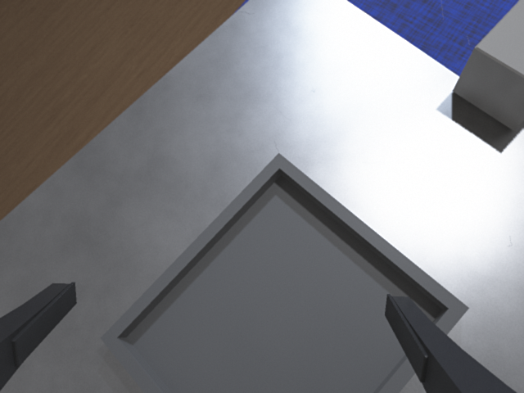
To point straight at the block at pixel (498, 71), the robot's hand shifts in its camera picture up.
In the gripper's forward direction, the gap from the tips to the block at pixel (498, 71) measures 4.9in.
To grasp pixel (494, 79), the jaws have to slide right.
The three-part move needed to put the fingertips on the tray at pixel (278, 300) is 0.8in right, 2.2in down and 4.1in forward.
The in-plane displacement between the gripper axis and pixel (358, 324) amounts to 2.7in right and 2.5in down.
